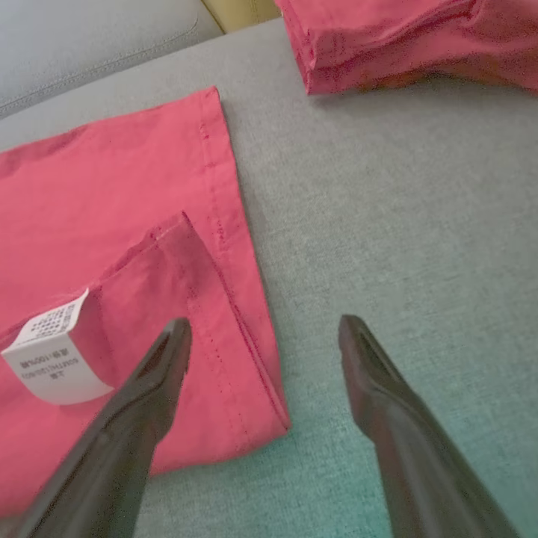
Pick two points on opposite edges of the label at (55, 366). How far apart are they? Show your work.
Real size ≈ 3.6 cm
Endpoints: (43, 313), (65, 404)
Size in the image = √((65 - 43)² + (404 - 313)²) = 94 px
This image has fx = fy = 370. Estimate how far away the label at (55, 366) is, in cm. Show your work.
Depth = focal length · real size / size in the image = 370 · 3.6 / 94 = 14.2 cm
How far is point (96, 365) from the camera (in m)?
0.14
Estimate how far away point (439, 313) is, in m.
0.14
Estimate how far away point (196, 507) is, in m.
0.13
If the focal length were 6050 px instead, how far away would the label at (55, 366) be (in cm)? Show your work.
Depth = focal length · real size / size in the image = 6050 · 3.6 / 94 = 231.7 cm
